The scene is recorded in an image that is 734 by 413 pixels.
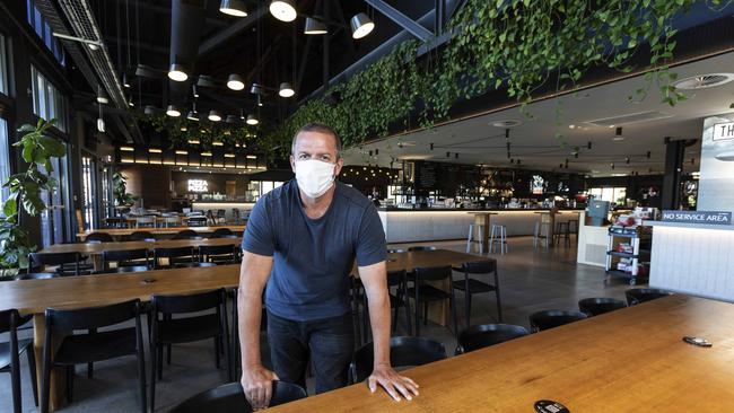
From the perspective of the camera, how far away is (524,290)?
5.33 metres

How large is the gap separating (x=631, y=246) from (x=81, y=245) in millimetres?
8617

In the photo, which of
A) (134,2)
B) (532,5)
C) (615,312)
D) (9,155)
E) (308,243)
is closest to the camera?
(308,243)

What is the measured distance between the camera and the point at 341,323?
1561 mm

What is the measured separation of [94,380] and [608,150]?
11.5 m

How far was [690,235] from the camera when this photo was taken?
5059 millimetres

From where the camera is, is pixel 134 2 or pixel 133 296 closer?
pixel 133 296

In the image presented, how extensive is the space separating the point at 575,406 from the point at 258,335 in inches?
46.6

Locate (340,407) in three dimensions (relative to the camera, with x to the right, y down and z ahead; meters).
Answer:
(-0.09, 0.65, 1.11)

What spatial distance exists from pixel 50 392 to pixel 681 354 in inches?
142

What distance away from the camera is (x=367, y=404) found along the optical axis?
3.72ft

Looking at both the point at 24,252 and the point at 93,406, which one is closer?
the point at 93,406

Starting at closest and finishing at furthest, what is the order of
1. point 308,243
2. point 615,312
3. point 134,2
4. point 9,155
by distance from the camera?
1. point 308,243
2. point 615,312
3. point 9,155
4. point 134,2

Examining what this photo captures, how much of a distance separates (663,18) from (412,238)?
798 cm

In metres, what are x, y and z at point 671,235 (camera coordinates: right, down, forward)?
(4.68, 0.44, 5.29)

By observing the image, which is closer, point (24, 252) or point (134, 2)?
point (24, 252)

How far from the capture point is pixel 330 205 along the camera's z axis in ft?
5.05

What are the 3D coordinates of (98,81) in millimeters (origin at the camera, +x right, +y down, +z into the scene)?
(-4874, -2268, 6246)

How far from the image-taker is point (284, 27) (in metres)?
7.90

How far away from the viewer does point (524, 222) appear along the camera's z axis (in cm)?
1180

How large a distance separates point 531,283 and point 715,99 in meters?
3.48

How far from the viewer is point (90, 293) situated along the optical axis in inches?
96.3

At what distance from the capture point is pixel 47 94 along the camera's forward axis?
22.0ft
